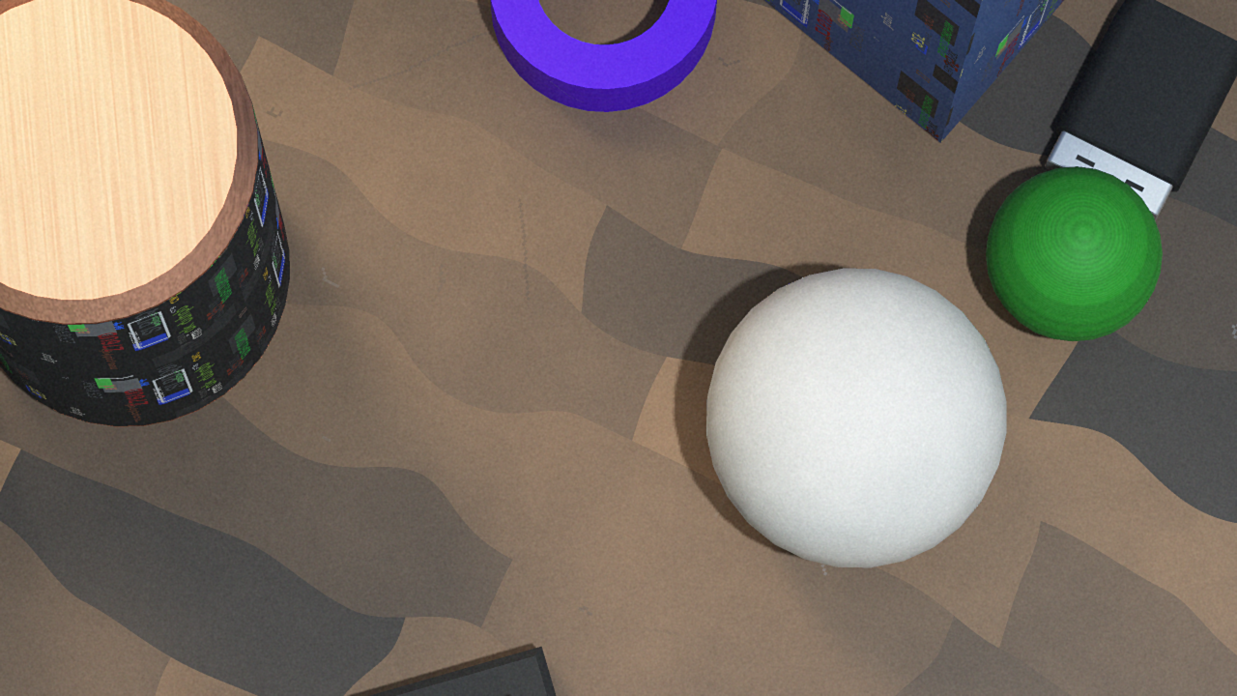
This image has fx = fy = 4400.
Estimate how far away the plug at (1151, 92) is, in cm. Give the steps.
Physical size ≈ 4.2 cm
Opposite edges: (1110, 173), (1190, 17)
Size in pixels = sqrt((1190 - 1110)^2 + (173 - 17)^2) = 175 px
Distance = focal length * physical size / size in pixels = 4400 * 4.2 / 175 = 105.6 cm
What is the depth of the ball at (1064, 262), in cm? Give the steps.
Physical size ≈ 3.9 cm
Opposite edges: (1012, 315), (1135, 192)
Size in pixels = sqrt((1135 - 1012)^2 + (315 - 192)^2) = 174 px
Distance = focal length * physical size / size in pixels = 4400 * 3.9 / 174 = 98.6 cm
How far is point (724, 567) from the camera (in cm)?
100.3
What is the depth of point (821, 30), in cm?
102.0
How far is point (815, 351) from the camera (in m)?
0.949
